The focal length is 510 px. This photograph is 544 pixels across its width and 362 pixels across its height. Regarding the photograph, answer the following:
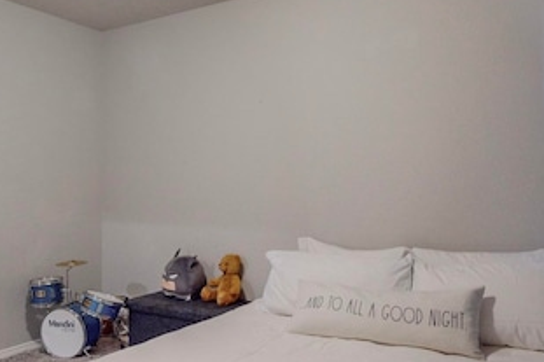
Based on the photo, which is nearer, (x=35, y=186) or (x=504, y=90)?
(x=504, y=90)

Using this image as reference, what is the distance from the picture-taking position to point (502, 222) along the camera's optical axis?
106 inches

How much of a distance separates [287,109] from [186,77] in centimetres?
83

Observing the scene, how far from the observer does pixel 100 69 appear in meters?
3.94

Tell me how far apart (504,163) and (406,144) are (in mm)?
480

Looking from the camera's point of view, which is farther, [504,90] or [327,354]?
[504,90]

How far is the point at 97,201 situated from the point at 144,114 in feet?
2.64

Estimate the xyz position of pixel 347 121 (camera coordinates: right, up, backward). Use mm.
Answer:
(422, 346, -3057)

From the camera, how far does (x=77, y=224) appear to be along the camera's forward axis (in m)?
3.73

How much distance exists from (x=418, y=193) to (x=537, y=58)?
0.85 meters

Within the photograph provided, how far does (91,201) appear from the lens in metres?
3.86

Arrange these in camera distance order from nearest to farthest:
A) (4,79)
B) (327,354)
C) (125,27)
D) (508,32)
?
(327,354) < (508,32) < (4,79) < (125,27)

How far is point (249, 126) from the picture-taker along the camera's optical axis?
11.0 ft

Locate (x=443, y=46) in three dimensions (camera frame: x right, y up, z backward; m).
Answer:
(0.88, 0.71, -2.83)

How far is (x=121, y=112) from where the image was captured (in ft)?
12.6

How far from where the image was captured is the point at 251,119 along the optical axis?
132 inches

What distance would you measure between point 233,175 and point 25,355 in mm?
1824

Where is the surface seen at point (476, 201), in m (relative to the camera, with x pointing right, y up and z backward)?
(1.02, -0.11, -2.75)

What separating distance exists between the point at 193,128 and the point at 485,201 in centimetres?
188

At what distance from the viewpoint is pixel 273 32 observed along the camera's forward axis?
10.7 ft

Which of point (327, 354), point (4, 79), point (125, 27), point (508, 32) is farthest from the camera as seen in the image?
point (125, 27)

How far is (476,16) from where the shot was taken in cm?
276
